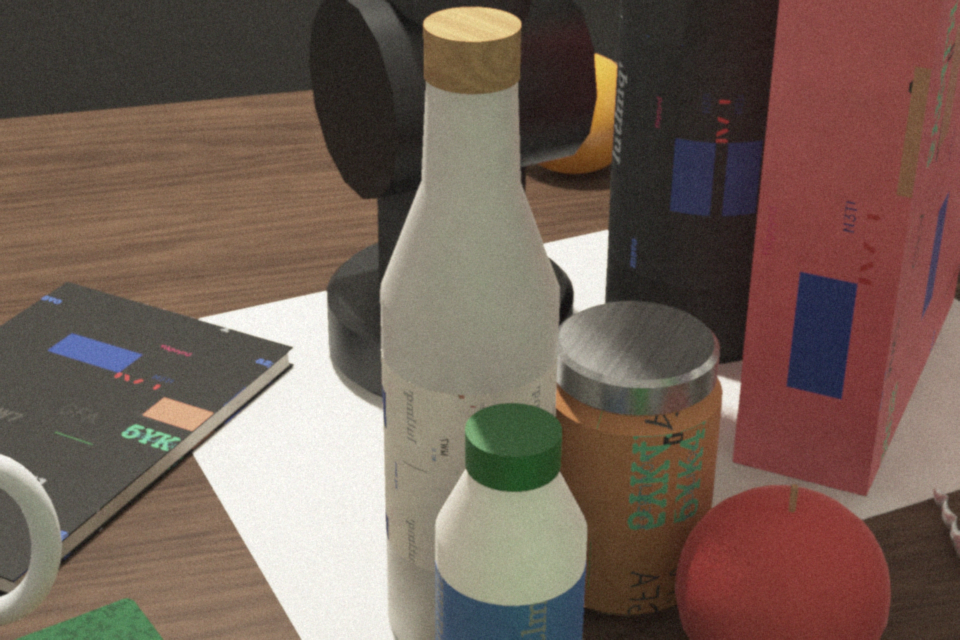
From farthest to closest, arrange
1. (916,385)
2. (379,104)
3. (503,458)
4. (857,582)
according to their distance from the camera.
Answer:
(916,385) → (379,104) → (857,582) → (503,458)

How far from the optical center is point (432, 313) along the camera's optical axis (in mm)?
545

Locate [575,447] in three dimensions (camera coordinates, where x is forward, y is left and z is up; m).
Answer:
(0.602, -0.034, -0.045)

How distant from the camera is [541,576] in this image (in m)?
0.526

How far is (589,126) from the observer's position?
0.733 meters

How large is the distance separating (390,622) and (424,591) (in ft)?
0.116

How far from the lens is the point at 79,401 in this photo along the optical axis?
0.741 m

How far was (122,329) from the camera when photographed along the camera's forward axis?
79.5cm

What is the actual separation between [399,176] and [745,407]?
17.2 centimetres

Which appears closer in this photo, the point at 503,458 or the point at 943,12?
the point at 503,458

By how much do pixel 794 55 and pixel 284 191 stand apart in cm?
39.3

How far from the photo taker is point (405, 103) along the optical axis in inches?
26.82

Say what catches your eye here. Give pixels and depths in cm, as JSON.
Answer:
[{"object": "bottle", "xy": [459, 295], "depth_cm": 54.1}]

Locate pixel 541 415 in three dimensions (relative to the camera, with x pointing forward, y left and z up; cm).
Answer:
(53.2, -1.9, -3.0)

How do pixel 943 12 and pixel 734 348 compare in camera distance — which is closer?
pixel 943 12

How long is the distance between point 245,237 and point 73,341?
14.2 centimetres

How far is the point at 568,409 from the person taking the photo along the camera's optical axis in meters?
0.600

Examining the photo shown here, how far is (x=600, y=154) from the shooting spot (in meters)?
0.945
